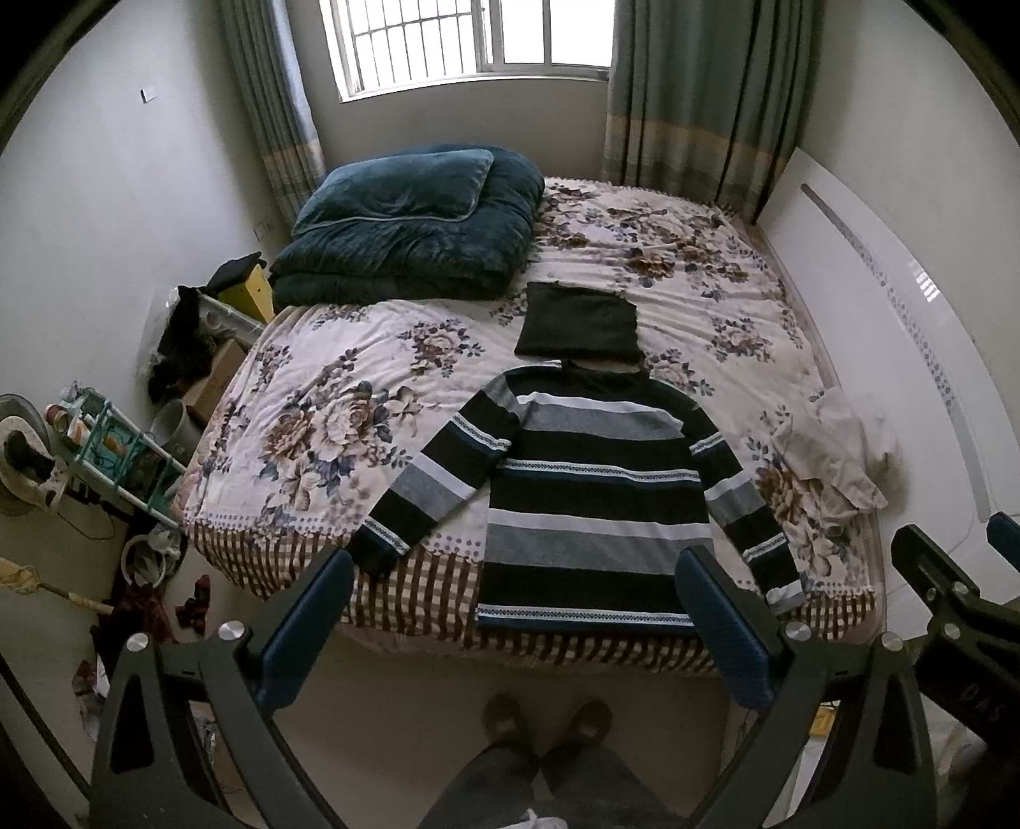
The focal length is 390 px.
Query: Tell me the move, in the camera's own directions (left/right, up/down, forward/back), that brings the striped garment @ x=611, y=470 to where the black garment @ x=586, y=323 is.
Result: left by 6 mm, up by 353 mm, forward by 191 mm
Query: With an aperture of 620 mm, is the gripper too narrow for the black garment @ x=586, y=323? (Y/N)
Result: N
